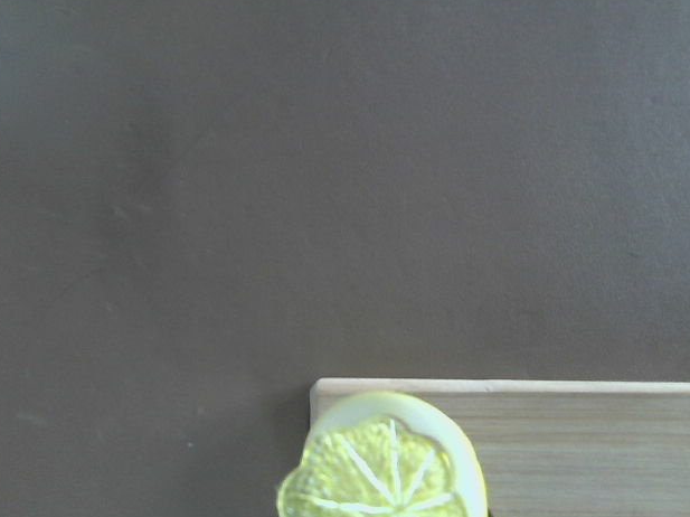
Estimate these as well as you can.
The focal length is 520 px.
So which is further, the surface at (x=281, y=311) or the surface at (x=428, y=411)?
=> surface at (x=281, y=311)
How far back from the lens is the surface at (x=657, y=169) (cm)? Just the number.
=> 20.5
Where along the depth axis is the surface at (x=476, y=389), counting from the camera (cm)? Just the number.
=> 18.7
